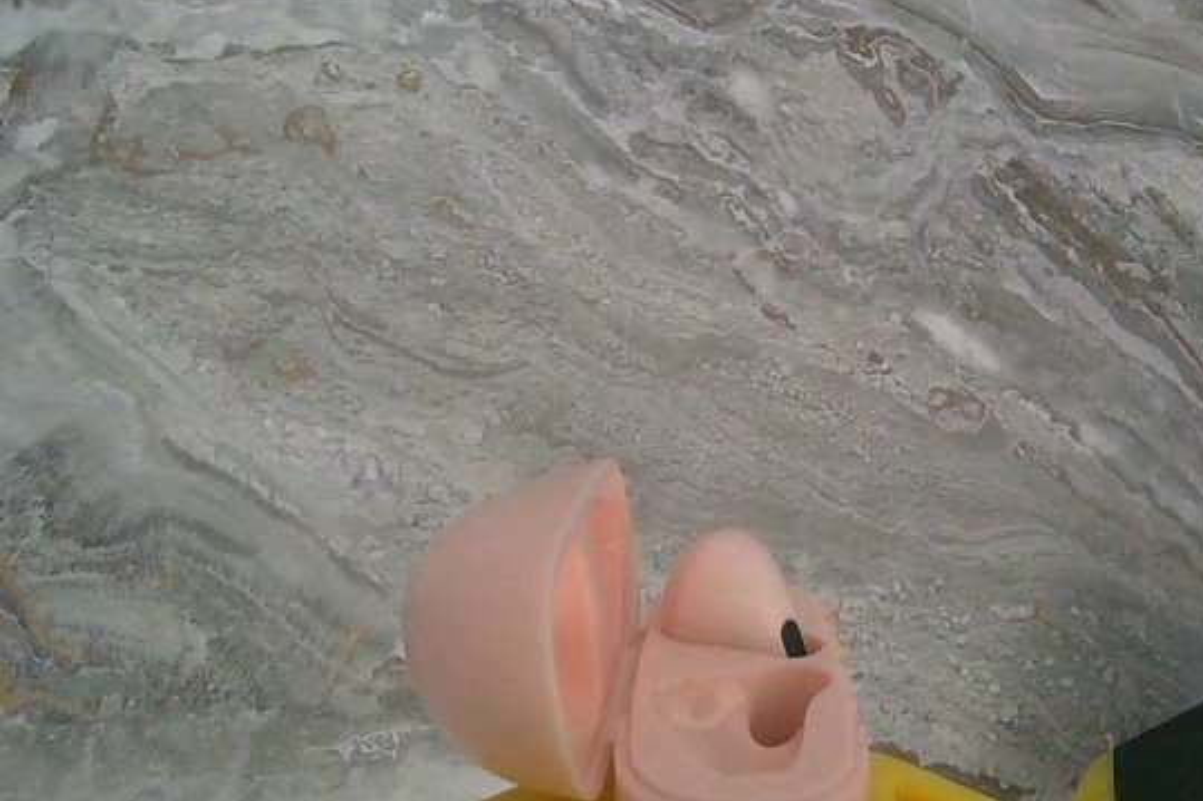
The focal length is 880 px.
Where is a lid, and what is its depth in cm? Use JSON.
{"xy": [523, 594], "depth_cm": 6.4}
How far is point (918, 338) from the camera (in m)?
0.28
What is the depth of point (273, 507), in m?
0.20
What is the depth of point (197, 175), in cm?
22.1
